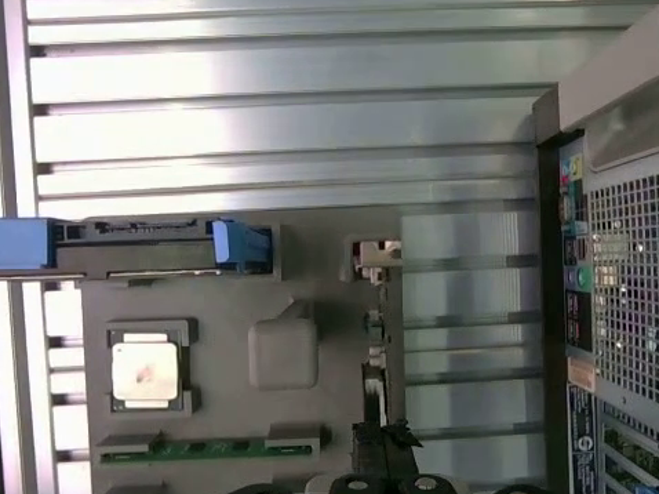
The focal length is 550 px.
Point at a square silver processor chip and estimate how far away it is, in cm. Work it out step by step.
Pixel: (145, 366)
Edge pixels: (112, 375), (178, 375)
Apparent size = 178 - 112 = 66 px
True size: about 4.4 cm
Depth = focal length * true size / apparent size = 550 * 4.4 / 66 = 36.7 cm
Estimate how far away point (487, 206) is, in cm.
38.1
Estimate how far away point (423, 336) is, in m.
0.384
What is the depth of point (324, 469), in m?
0.378
